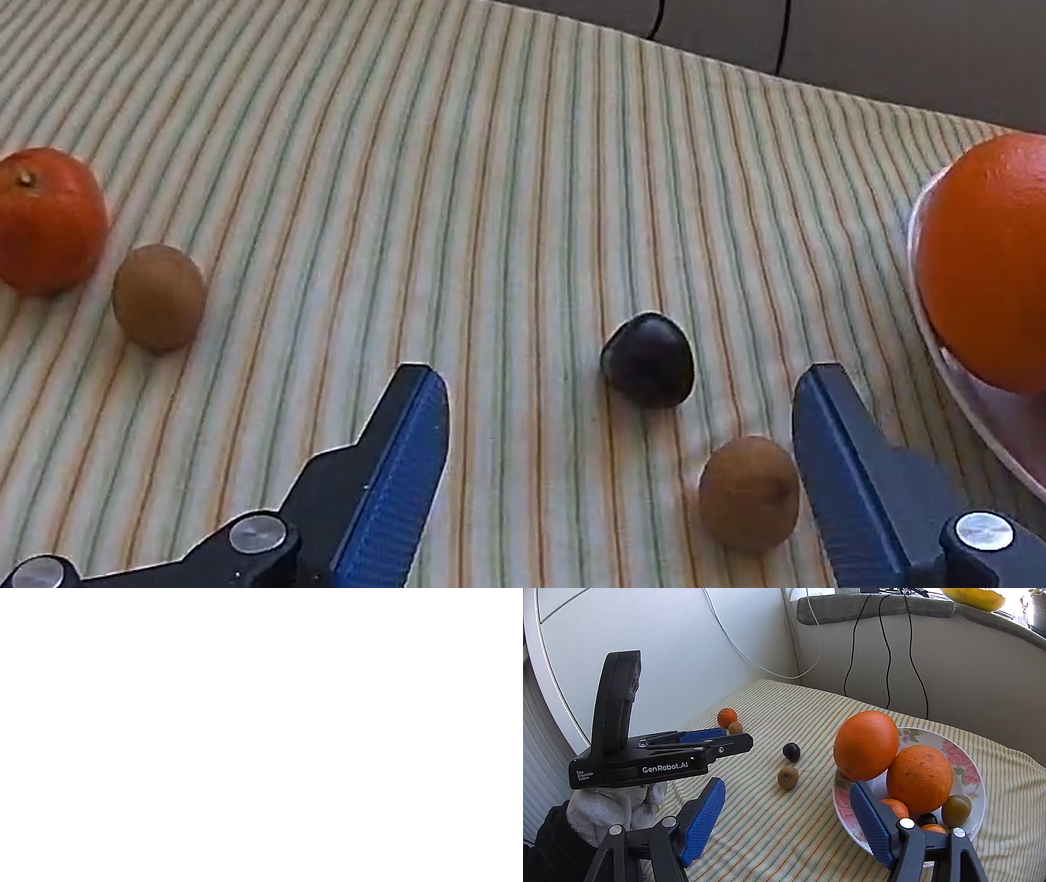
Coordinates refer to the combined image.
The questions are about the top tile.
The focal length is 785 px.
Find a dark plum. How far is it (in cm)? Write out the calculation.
Position in the image: (648, 359)
Endpoints: (620, 395), (683, 331)
Span in the image = √((683 - 620)² + (395 - 331)²) = 90 px
Real span ≈ 2.3 cm
Depth = focal length · real span / span in the image = 785 · 2.3 / 90 = 20.1 cm
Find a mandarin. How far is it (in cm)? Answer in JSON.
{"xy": [38, 221], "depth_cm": 15.6}
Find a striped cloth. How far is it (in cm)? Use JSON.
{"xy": [510, 160], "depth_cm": 25.7}
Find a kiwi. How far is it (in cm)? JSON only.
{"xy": [747, 492], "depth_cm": 16.9}
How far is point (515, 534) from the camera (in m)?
0.17
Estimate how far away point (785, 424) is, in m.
0.21
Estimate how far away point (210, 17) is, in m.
0.27
